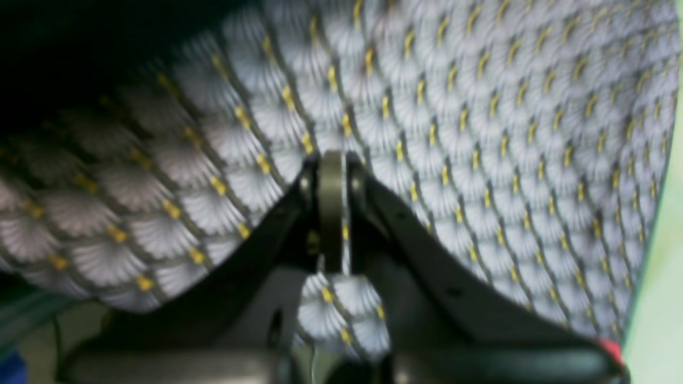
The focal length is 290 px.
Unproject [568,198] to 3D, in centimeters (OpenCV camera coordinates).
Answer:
(18.3, 0.5, 23.5)

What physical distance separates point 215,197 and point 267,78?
0.074 meters

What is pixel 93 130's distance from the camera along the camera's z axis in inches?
5.85

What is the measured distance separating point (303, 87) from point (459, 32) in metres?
0.114

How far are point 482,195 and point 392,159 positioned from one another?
2.99 inches

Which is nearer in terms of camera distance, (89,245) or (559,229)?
(89,245)

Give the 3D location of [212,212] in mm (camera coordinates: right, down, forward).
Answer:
(-73, 11, 165)

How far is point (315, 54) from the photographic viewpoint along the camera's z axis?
0.569ft

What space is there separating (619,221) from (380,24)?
26.4 cm

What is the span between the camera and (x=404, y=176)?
194 mm

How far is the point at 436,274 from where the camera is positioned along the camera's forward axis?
0.202 ft

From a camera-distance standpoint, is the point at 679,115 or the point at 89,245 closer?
the point at 89,245

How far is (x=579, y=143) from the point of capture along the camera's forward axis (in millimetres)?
235

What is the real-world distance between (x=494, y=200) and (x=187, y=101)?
21.2cm

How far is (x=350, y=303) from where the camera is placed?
7.37 inches

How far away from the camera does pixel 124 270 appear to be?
154mm

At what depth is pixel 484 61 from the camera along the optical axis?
20.5cm

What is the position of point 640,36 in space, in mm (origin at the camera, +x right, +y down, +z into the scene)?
(257, -135, 247)

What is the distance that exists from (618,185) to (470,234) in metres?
0.156

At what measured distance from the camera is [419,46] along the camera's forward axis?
18.9 cm
